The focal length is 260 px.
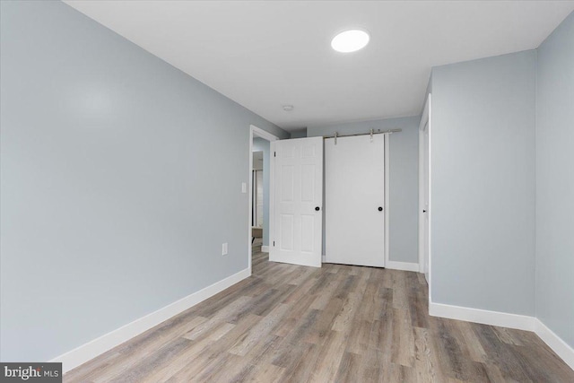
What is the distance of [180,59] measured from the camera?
7.65 feet

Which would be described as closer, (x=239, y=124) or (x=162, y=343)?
(x=162, y=343)

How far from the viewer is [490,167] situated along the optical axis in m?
2.26

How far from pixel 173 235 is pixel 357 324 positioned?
5.96ft

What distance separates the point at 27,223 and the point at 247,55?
192 cm

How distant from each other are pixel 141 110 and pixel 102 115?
12.8 inches

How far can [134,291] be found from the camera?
206cm

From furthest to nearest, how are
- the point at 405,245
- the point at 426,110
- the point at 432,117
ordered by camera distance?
the point at 405,245 > the point at 426,110 > the point at 432,117

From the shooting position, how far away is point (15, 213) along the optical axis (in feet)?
4.67

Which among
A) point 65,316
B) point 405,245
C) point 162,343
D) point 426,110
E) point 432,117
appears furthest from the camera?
point 405,245

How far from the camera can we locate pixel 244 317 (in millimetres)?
2402

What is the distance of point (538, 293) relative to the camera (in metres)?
2.10

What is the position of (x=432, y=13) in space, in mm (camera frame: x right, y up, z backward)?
(948, 1155, -1716)

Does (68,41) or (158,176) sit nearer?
(68,41)

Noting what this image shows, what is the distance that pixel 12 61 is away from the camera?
1419 mm

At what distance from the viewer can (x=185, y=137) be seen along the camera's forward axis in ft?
8.40

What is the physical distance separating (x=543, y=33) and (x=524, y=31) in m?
0.17

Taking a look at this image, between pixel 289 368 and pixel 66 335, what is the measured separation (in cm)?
140

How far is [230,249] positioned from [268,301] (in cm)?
82

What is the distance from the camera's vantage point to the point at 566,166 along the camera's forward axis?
1.78 metres

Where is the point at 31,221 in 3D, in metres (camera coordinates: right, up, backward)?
(-1.44, -0.17, -1.49)

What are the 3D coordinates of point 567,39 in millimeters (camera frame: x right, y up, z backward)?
(1879, 1022, -1769)

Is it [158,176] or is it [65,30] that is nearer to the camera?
[65,30]
